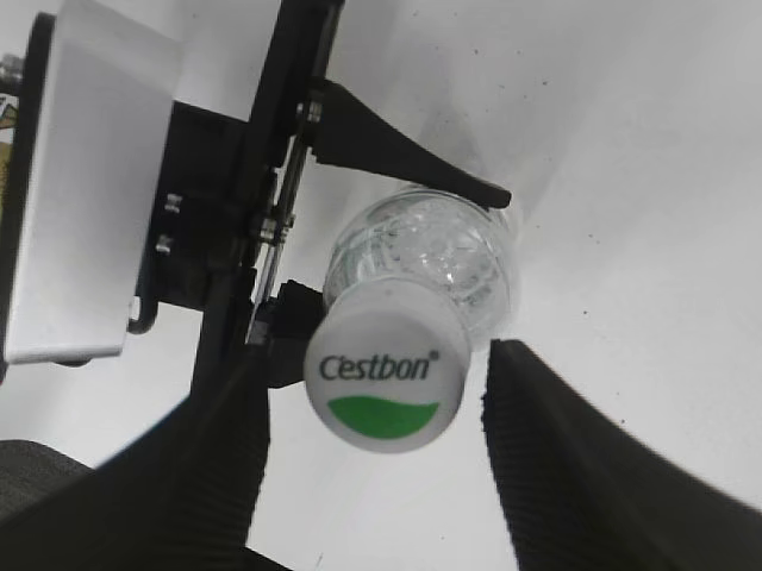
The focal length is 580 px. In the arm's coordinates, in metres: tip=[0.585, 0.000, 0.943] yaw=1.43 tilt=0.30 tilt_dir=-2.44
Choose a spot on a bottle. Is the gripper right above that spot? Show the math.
Bottle: pixel (419, 292)
Going straight down, the gripper lands at: (378, 386)
Offset right in the picture: about 0.009 m
Offset up in the picture: about 0.021 m
Picture right, in the arm's axes = (cos(yaw), sin(yaw)) = (cos(1.43), sin(1.43)) = (0.140, 0.990)
Picture up, in the arm's axes = (-sin(yaw), cos(yaw)) = (-0.990, 0.140)
Move = offset right * picture right + offset up * picture up = 0.009 * (0.140, 0.990) + 0.021 * (-0.990, 0.140) = (-0.020, 0.012) m
Goal = tip + move = (0.585, 0.000) + (-0.020, 0.012) = (0.565, 0.012) m
Length of the move = sqrt((-0.020)^2 + 0.012^2) = 0.023 m
Lined up (within 0.02 m)? 0.023 >= 0.02, so no
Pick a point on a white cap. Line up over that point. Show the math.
White cap: pixel (387, 362)
Going straight down, the gripper lands at: (378, 386)
Offset right in the picture: about 0.006 m
Offset up in the picture: about 0.011 m
Picture right, in the arm's axes = (cos(yaw), sin(yaw)) = (cos(1.43), sin(1.43)) = (0.140, 0.990)
Picture up, in the arm's axes = (-sin(yaw), cos(yaw)) = (-0.990, 0.140)
Move = offset right * picture right + offset up * picture up = 0.006 * (0.140, 0.990) + 0.011 * (-0.990, 0.140) = (-0.010, 0.007) m
Goal = tip + move = (0.585, 0.000) + (-0.010, 0.007) = (0.575, 0.007) m
Length of the move = sqrt((-0.010)^2 + 0.007^2) = 0.012 m
Lined up already (within 0.02 m)? 0.012 < 0.02, so yes
